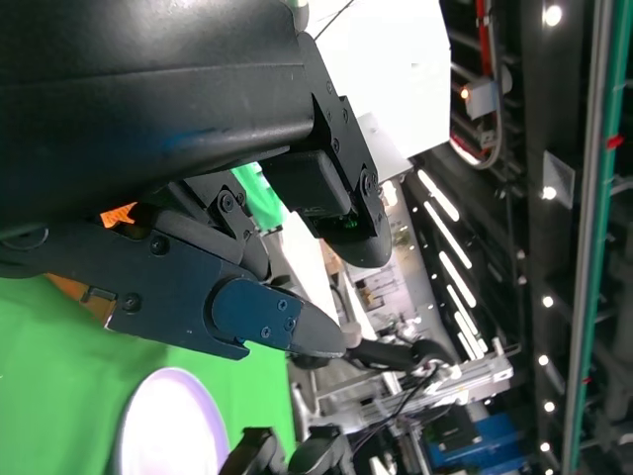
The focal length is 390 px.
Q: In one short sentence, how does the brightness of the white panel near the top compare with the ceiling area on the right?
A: The white panel is very bright and washed out, while the ceiling area is mostly dark.
Q: depth check: point (510, 399) beyond the plate at (163, 427)?
A: yes
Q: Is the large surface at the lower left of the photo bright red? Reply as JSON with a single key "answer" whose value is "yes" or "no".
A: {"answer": "no"}
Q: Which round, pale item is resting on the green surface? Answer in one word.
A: Plate
Q: Depth of point (537, 442) from the viewer? Round it.
A: about 541 cm
